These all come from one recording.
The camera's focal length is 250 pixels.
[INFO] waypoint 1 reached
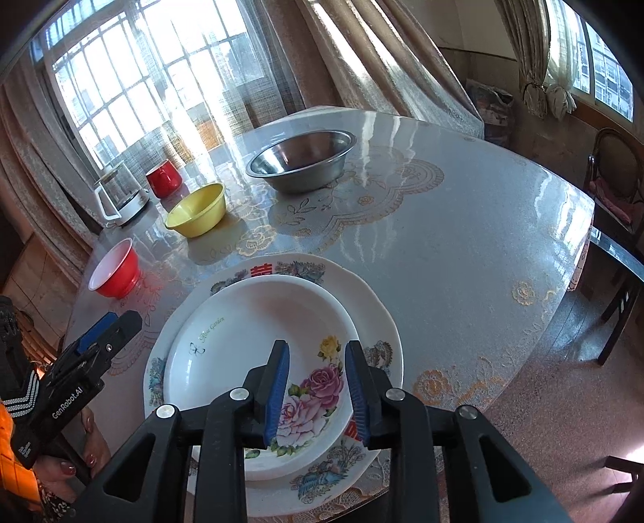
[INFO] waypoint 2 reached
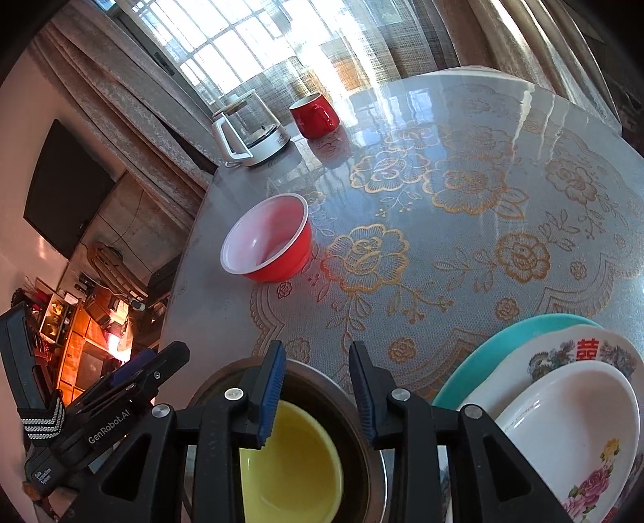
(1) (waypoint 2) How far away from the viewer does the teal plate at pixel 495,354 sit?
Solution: 134 millimeters
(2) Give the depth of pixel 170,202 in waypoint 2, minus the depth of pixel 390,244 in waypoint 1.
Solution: 767 millimeters
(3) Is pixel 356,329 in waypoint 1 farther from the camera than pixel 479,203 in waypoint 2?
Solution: No
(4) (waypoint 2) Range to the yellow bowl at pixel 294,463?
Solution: 152 millimeters
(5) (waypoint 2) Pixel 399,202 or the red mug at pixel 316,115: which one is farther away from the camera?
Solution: The red mug at pixel 316,115
